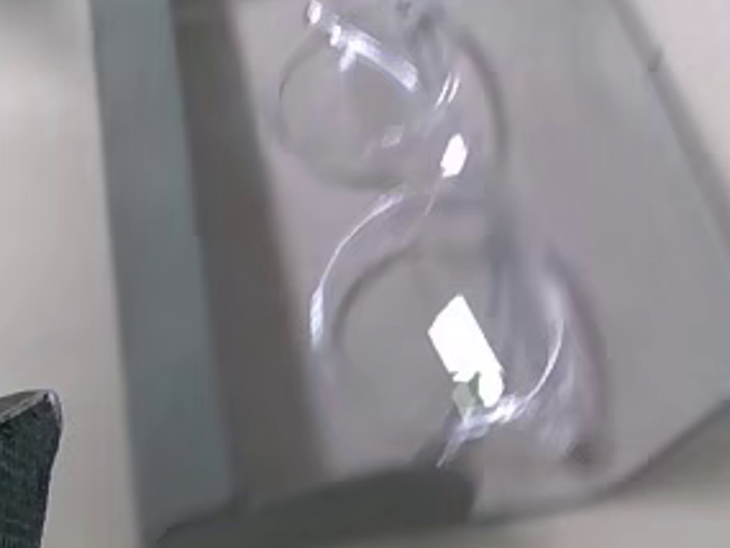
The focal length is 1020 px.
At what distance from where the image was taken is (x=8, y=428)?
8.8 centimetres

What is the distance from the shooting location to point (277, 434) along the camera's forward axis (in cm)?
19.8

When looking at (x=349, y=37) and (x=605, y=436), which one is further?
(x=349, y=37)

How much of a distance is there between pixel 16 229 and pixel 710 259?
15.4 cm

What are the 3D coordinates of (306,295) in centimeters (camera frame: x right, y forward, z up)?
(-1.2, 22.0, -0.5)

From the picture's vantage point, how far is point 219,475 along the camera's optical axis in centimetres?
18.6

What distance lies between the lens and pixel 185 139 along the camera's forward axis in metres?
0.23

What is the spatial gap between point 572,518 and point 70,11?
185mm

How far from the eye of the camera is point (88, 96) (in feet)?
0.83

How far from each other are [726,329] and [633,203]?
0.04 m

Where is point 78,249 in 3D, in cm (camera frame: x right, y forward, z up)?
(-6.4, 22.6, 0.5)

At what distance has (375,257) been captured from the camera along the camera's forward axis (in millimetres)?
227

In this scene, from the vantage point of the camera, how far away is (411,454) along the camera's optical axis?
0.20 meters

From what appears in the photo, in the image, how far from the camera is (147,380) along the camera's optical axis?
0.20 metres

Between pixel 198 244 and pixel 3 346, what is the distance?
47mm

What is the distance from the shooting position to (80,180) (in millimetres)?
238

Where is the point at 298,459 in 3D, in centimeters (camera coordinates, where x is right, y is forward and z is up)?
(-1.3, 19.5, -3.6)

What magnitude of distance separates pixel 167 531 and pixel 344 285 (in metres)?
0.07

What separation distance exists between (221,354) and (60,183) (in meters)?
0.06
